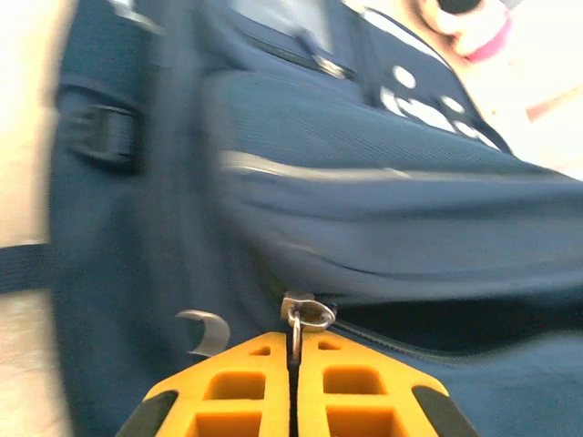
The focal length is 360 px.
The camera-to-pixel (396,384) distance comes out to 6.4 cm.
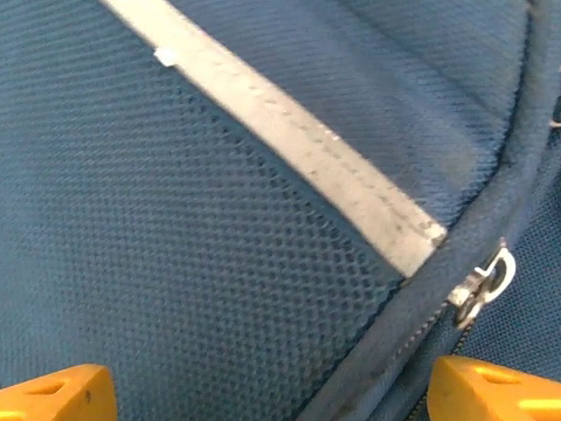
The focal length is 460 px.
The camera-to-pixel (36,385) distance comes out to 7.9 cm.
